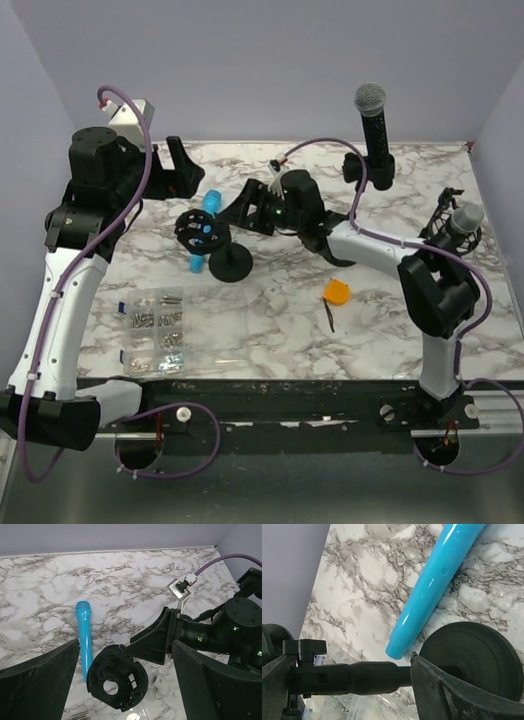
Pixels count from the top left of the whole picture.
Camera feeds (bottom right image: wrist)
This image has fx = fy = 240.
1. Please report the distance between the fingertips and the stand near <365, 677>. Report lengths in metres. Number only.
0.020
